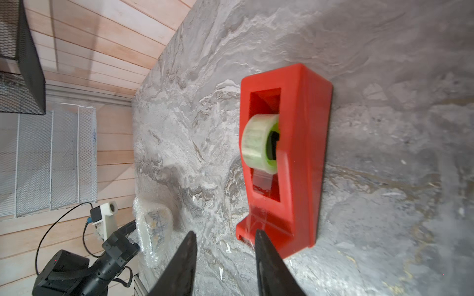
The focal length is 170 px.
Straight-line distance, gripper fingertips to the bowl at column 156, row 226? 0.285 m
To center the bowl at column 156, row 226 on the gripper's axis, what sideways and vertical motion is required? left 0.144 m, down 0.186 m
